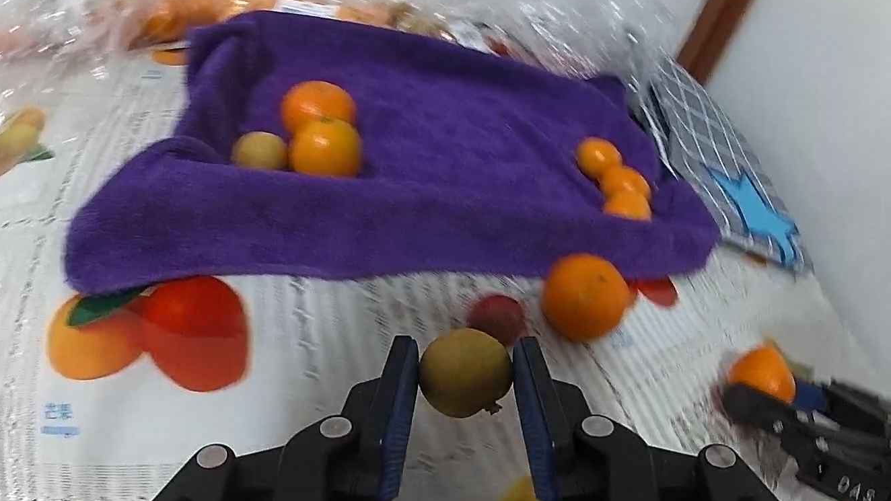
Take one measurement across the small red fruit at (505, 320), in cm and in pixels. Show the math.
Physical size ≈ 2.4 cm
Edges: (473, 303), (524, 330)
Size in the image = sqrt((524 - 473)^2 + (330 - 303)^2) = 58 px
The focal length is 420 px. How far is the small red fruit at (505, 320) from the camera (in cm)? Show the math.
Depth = focal length * physical size / size in the image = 420 * 2.4 / 58 = 17.4 cm
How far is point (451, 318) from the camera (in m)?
0.17
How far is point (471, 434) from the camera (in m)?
0.14
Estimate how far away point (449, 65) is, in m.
0.33
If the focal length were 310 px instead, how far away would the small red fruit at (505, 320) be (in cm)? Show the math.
Depth = focal length * physical size / size in the image = 310 * 2.4 / 58 = 12.8 cm
